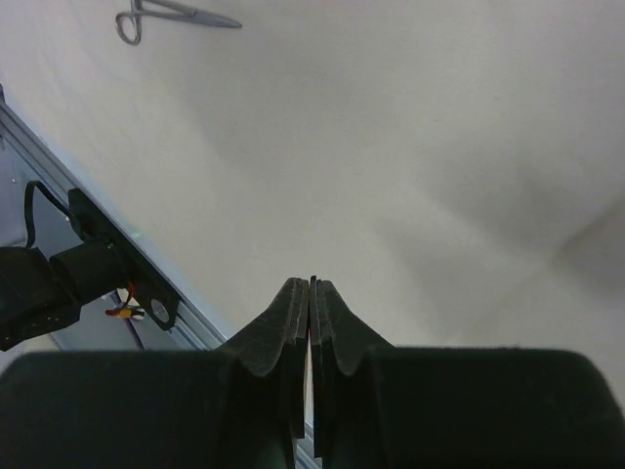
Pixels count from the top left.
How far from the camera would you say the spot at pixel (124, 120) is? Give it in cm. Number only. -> 33.5
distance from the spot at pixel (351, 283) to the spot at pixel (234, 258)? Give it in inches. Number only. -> 4.3
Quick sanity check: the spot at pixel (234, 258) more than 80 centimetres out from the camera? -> No.
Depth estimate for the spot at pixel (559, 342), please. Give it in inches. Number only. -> 7.0
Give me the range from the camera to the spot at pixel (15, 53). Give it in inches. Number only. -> 16.4
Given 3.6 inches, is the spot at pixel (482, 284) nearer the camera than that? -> No.
